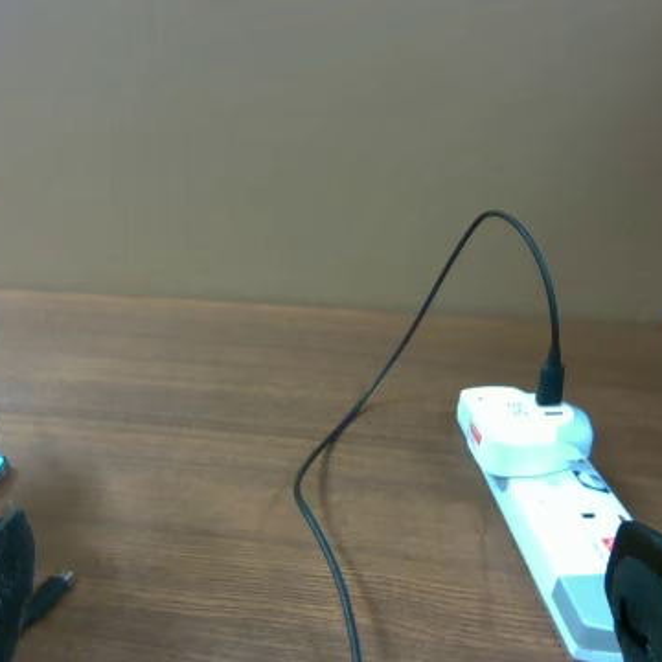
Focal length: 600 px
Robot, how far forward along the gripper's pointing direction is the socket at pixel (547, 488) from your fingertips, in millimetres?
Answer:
208mm
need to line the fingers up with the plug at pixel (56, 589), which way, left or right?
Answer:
Left
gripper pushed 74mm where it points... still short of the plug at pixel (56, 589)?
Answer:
Yes
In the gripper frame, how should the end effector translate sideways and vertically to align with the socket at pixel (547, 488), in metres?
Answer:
Right 0.13m and down 0.16m
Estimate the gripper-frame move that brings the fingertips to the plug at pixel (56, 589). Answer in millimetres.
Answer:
Left 138mm, down 178mm and forward 150mm
